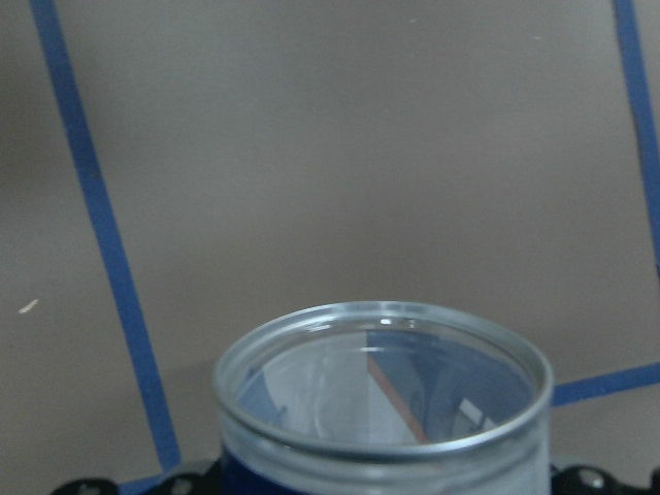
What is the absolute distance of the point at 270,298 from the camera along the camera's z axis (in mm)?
209

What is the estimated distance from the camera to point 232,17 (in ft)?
0.643

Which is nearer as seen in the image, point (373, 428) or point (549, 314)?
point (373, 428)

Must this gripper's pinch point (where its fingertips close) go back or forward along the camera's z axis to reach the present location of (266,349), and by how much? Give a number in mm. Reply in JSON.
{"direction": "forward", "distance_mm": 27}

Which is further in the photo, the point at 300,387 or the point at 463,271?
the point at 463,271

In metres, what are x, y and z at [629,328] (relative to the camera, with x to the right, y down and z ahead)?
(0.137, 0.037, 0.220)

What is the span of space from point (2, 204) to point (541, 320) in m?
0.239

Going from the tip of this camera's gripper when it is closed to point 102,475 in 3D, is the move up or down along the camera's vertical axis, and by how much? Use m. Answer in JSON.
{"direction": "down", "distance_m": 0.045}

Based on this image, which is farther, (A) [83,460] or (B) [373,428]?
(A) [83,460]

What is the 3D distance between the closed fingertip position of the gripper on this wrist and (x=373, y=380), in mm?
43

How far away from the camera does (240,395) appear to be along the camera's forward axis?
0.556ft

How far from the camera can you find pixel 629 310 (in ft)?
0.719

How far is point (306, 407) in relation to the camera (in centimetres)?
18.7

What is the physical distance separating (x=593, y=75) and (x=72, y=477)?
0.288 meters

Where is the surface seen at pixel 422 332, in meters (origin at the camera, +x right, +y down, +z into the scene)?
(0.037, 0.035, 0.198)

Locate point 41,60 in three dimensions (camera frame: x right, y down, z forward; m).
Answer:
(-0.119, -0.077, 0.195)

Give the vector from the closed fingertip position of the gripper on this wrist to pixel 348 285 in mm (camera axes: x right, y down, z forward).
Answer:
(-5, -41, 49)

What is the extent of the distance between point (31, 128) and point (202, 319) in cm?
10.6

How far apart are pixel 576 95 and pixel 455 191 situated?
6.5 centimetres

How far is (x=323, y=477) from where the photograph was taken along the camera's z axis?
0.391ft

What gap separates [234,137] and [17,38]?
0.096m

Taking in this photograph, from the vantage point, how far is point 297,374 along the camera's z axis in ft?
0.629

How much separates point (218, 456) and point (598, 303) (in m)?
0.186

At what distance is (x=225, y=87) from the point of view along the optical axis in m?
0.199

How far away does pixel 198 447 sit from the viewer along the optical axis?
8.46 inches
